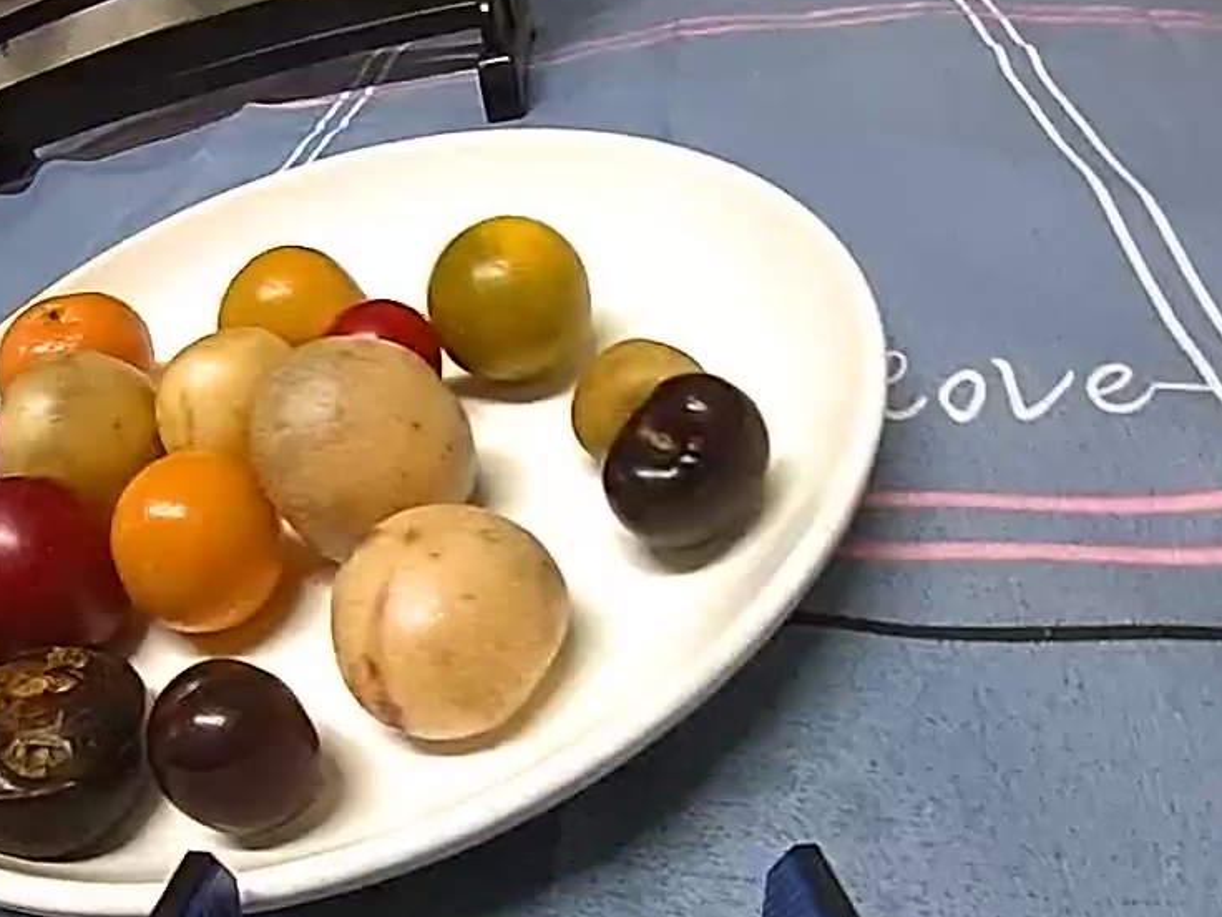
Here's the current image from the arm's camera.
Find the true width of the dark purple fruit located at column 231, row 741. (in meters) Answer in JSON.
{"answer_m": 0.029}
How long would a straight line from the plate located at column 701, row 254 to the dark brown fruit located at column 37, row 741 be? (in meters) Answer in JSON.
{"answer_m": 0.185}
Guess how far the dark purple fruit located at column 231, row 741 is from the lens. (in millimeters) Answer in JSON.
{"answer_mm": 148}
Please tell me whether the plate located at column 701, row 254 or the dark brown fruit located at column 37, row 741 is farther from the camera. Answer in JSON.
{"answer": "plate"}
